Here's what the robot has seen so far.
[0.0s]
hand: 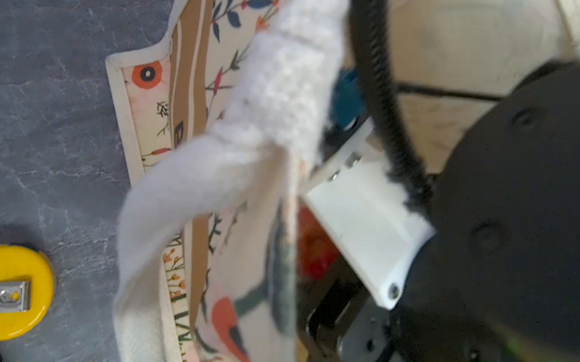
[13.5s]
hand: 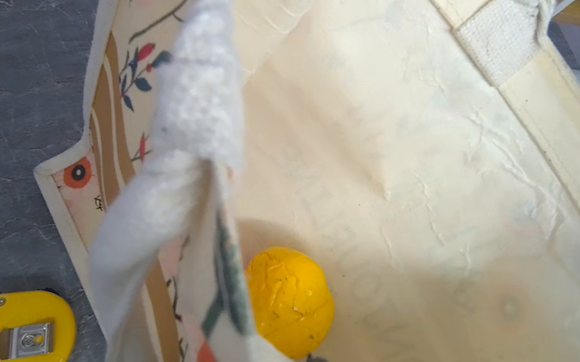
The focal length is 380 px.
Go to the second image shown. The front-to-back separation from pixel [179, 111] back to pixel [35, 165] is 248 millimeters.
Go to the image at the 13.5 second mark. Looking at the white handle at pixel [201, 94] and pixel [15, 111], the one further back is pixel [15, 111].
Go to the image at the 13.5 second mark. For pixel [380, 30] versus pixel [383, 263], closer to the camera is pixel [380, 30].
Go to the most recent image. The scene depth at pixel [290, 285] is 254 millimeters.
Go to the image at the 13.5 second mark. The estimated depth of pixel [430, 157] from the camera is 239 millimeters.
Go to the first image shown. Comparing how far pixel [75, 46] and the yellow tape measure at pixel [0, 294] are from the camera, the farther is pixel [75, 46].
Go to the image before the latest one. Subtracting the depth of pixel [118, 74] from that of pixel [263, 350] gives -247 millimeters.
